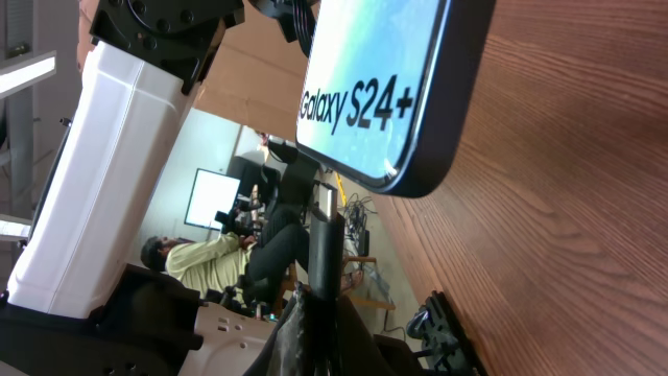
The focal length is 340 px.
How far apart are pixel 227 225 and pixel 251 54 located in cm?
194.4

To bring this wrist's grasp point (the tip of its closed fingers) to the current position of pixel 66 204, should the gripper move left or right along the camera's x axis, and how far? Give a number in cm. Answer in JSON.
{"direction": "left", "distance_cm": 16.7}

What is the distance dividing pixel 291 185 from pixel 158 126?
136.06 inches

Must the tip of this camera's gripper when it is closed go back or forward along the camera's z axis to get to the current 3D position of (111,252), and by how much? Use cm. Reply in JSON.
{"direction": "forward", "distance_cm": 13.3}

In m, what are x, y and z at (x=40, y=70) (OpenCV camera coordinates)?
(-1.906, -0.762, 2.201)

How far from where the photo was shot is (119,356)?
0.756 ft

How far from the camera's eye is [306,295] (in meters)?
0.087

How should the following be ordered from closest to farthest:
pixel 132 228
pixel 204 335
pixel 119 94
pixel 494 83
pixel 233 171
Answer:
pixel 119 94
pixel 132 228
pixel 204 335
pixel 494 83
pixel 233 171

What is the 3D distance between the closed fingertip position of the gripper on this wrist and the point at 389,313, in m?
2.355

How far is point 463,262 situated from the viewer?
0.505 m

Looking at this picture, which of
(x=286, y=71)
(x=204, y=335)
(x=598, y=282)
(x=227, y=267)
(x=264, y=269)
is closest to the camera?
(x=204, y=335)

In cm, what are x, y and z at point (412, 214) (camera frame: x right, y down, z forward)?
(16.0, 5.5, 66.5)

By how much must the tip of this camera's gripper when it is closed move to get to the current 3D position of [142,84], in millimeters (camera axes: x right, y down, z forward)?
(-112, -96, 106)

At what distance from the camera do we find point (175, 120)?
8.56 inches

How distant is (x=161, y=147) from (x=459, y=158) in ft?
1.606

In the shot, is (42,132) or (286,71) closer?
(286,71)

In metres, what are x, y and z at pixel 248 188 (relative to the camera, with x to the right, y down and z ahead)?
(-0.879, 0.020, 3.640)

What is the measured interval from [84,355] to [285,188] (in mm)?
3402

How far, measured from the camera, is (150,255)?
85.41 inches

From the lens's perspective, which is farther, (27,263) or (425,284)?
(425,284)

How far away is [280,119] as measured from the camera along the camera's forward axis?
750 millimetres

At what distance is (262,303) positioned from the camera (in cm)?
178.9

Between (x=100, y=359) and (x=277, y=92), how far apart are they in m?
0.588

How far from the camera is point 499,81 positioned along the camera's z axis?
0.540 metres

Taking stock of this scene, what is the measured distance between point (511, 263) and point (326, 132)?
1.424ft

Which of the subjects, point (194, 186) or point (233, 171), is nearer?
point (194, 186)

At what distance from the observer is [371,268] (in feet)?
8.635
